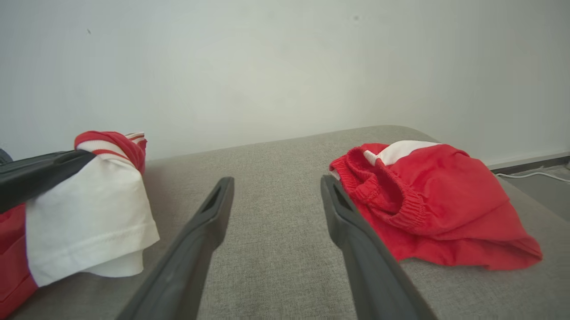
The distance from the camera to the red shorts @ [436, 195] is 19.8cm.
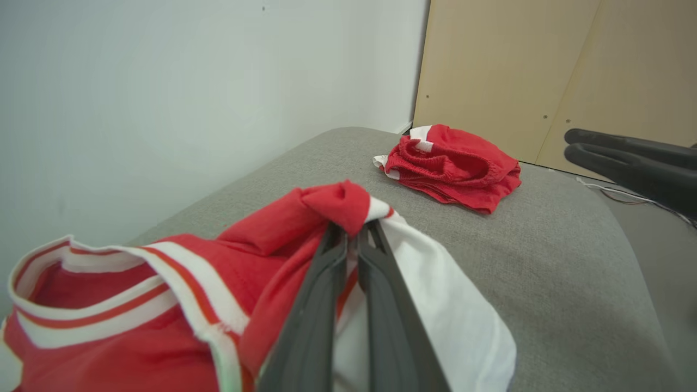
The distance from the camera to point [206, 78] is 44.1cm.
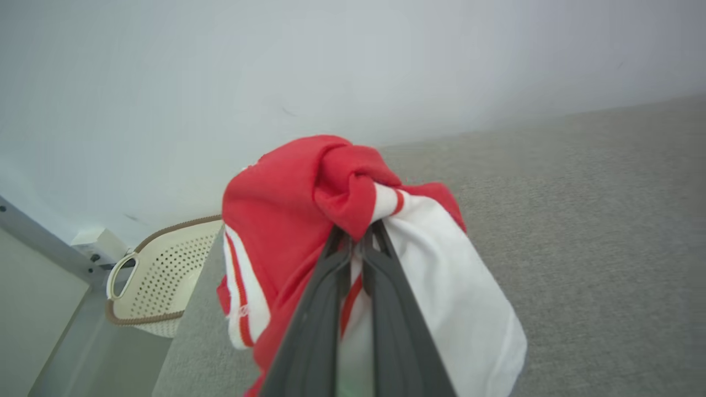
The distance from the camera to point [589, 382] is 11.9cm.
